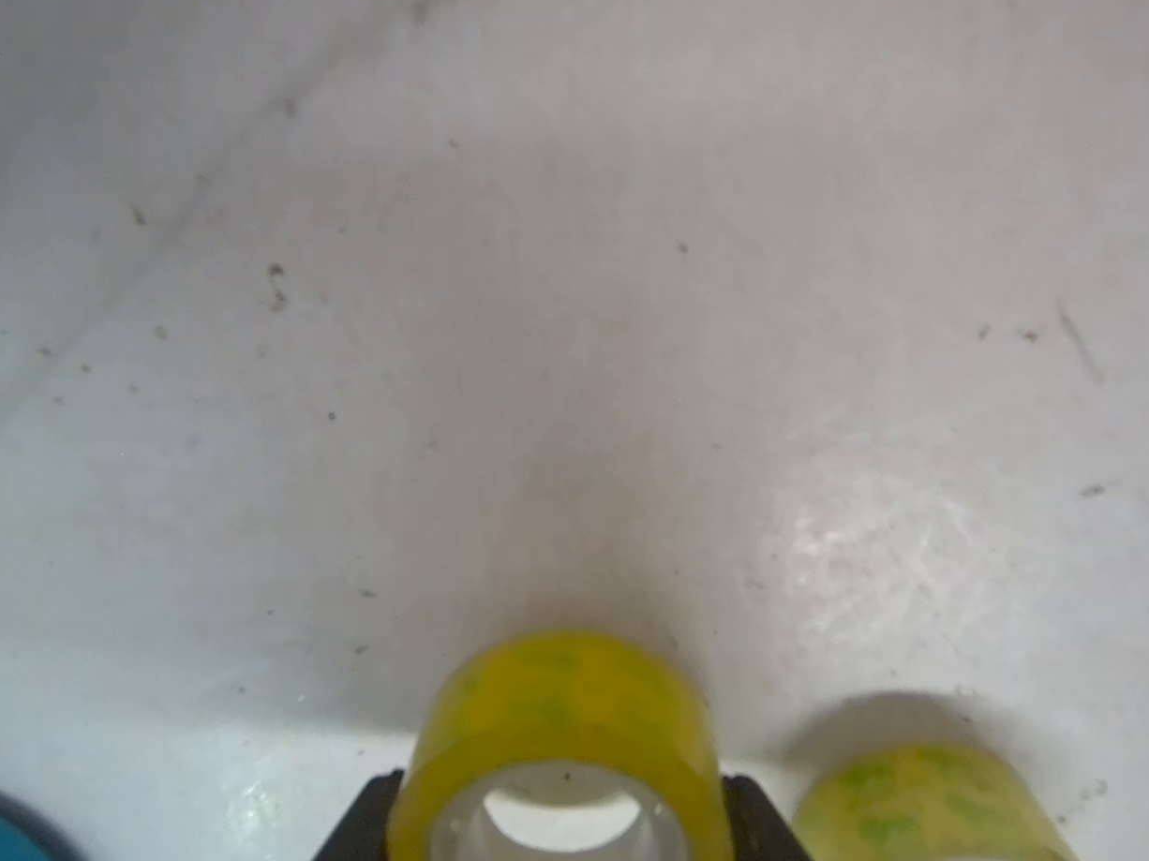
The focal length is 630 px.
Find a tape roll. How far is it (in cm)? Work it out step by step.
Location: (567, 734)
Endpoints: (388, 833), (725, 806)
Apparent size = √((725 − 388)² + (833 − 806)²) = 338 px
Actual size ≈ 4.1 cm
Distance = focal length × actual size / apparent size = 630 × 4.1 / 338 = 7.6 cm
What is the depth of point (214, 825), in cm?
11.9
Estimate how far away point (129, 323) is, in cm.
8.9
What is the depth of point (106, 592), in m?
0.104
